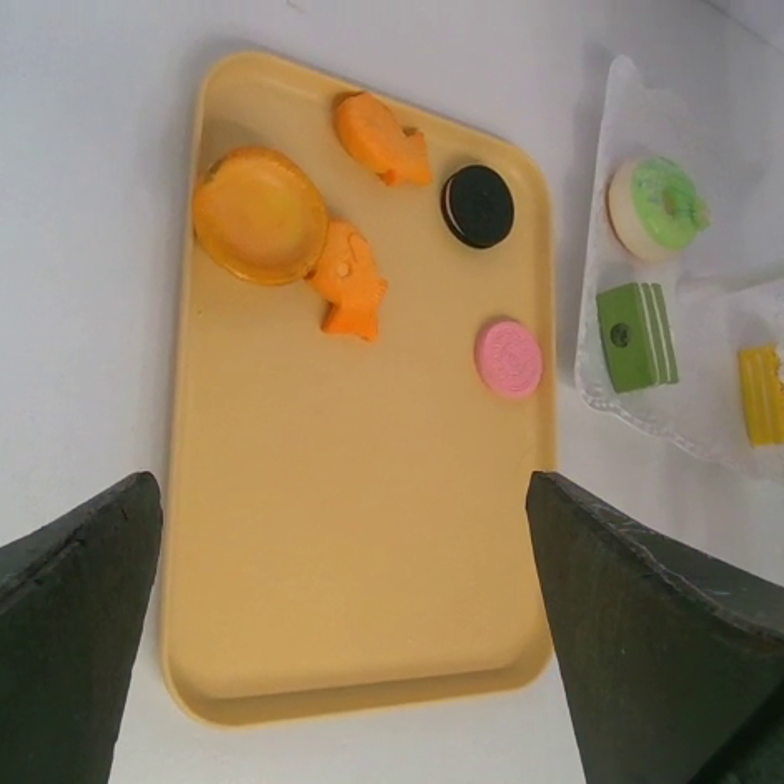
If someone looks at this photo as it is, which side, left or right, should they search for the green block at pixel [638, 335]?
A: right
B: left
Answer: A: right
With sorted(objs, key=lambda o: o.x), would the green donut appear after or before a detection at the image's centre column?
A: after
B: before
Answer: A: after
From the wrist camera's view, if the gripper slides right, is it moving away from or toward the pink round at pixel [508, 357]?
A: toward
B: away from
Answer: A: toward
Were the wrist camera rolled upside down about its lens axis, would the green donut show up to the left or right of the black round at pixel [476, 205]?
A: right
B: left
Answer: B: left
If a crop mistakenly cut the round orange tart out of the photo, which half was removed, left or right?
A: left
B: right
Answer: A: left
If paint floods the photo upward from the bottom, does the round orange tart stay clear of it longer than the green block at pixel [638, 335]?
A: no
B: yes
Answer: B: yes
